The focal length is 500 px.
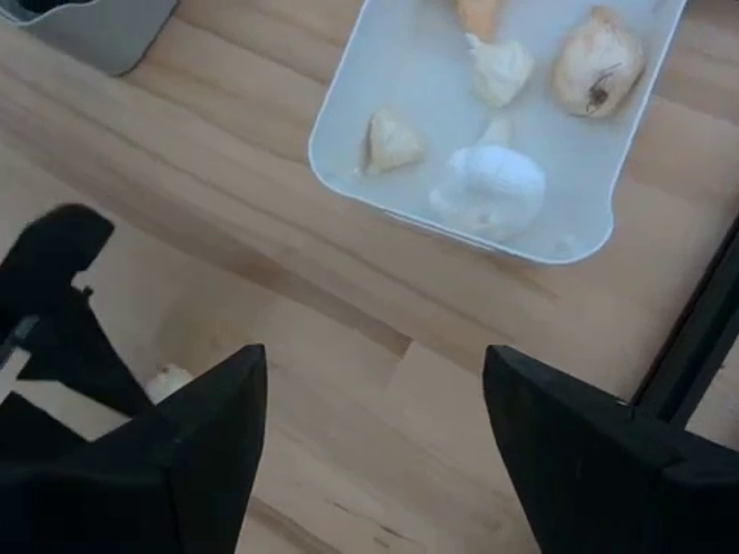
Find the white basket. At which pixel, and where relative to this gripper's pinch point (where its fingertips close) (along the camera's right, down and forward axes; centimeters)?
(361, 131), offset (-0.8, -9.7, 16.1)

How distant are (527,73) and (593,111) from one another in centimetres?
4.2

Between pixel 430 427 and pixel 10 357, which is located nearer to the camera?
pixel 10 357

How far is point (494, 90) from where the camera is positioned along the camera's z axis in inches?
11.13

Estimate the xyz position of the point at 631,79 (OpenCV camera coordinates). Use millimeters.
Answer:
(126, -95, 250)

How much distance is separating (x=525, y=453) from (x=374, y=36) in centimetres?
22.5

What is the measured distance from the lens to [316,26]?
331 millimetres

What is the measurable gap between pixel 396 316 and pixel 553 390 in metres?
0.217

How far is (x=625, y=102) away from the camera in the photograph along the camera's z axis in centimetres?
25.5

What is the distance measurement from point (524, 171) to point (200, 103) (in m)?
0.226

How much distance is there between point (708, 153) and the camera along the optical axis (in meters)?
0.279

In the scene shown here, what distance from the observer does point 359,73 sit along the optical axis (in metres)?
0.252

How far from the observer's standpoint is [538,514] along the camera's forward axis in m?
0.087

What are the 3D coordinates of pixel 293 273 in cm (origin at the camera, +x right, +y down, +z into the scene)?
(-4.9, -0.2, 31.6)

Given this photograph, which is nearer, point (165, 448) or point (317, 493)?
point (165, 448)

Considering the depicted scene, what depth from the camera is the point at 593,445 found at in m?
0.072

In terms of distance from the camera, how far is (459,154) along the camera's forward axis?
25.1 cm

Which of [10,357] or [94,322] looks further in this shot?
[94,322]
